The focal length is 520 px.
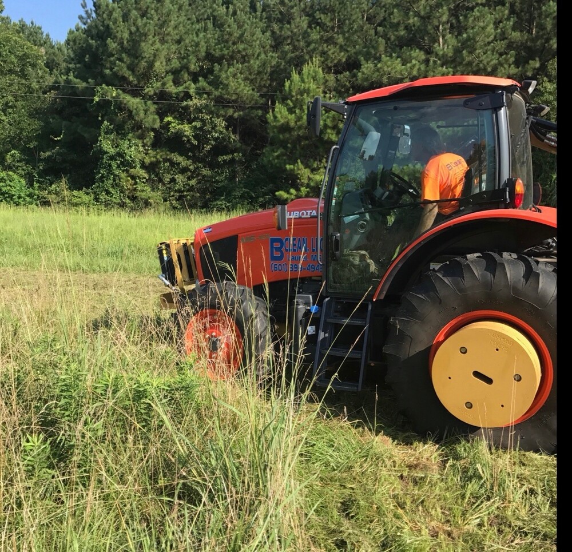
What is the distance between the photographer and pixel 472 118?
3.32 metres

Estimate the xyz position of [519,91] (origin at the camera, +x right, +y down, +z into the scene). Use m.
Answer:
(1.59, -1.26, 3.53)

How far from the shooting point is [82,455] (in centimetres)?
243

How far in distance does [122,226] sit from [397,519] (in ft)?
36.7

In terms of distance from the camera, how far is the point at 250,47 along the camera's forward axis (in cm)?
2383

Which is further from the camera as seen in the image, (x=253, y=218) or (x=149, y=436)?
(x=253, y=218)

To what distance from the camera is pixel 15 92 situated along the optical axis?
93.0 feet

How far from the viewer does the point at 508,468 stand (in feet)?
9.15

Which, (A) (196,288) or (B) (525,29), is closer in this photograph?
(A) (196,288)

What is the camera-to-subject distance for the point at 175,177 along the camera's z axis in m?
24.5

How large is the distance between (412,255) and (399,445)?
121 cm

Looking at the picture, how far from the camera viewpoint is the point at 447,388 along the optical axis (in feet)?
9.95

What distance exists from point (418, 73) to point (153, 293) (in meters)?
13.7

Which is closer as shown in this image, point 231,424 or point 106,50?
point 231,424

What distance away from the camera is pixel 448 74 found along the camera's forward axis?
53.0 ft

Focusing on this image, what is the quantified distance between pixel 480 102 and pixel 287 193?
17.9 meters

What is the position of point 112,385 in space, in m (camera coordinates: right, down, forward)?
(-0.92, 0.58, 2.74)

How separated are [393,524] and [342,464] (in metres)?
0.50

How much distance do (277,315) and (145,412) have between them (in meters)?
1.96

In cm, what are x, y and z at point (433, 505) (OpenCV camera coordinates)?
(74, 116, 261)

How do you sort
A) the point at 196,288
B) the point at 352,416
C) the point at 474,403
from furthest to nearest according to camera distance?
the point at 196,288 > the point at 352,416 > the point at 474,403

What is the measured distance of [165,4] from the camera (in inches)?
936

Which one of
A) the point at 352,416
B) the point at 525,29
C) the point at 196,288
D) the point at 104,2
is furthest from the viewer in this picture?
the point at 104,2
